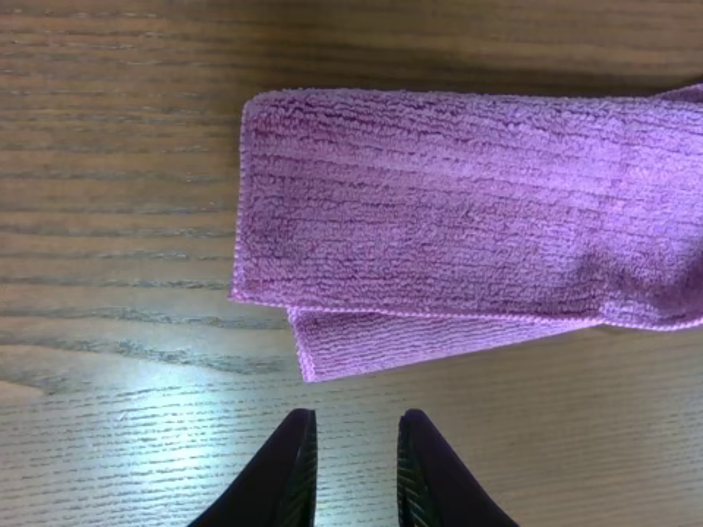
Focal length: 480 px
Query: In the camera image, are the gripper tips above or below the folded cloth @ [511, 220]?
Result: below
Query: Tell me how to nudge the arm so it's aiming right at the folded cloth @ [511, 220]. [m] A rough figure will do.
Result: 0.06 m right, 0.01 m up
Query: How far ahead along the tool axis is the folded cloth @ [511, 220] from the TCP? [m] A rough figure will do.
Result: 0.11 m
